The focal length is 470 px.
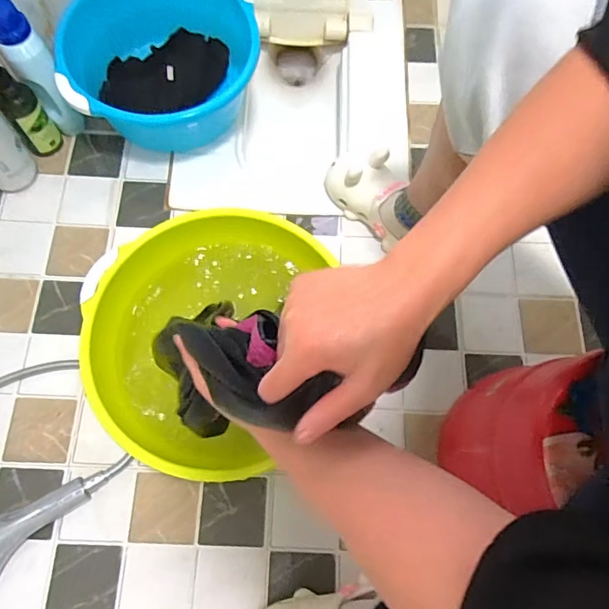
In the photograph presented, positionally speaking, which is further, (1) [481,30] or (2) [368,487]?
(1) [481,30]

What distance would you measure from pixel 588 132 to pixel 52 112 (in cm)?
86.7

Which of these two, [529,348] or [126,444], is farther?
[529,348]

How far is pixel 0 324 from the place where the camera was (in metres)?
0.757

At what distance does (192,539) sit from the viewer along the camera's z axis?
652 millimetres

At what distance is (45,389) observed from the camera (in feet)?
2.346

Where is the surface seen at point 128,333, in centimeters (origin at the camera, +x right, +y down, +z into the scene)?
(-24.7, 4.0, 65.2)

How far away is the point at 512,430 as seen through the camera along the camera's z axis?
0.559 metres

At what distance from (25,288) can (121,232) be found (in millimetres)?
183

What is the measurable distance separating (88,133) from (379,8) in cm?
68.7

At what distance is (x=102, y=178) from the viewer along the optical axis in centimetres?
85.8

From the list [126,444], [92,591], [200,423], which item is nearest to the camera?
[200,423]

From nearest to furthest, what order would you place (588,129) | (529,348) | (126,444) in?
(588,129) → (126,444) → (529,348)

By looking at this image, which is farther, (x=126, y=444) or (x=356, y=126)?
(x=356, y=126)

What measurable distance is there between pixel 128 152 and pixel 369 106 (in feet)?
1.916

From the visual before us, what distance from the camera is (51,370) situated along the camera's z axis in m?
0.725

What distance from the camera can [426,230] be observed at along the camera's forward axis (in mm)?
316

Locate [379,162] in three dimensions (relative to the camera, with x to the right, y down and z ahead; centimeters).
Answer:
(12.6, -23.9, 79.7)

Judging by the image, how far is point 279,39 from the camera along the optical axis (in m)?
1.051

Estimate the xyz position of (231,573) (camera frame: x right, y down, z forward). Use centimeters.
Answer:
(-10.2, 37.5, 64.2)

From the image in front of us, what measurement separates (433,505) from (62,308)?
0.692 m

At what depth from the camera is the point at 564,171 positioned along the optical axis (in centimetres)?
28.6

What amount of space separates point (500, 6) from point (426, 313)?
293 millimetres
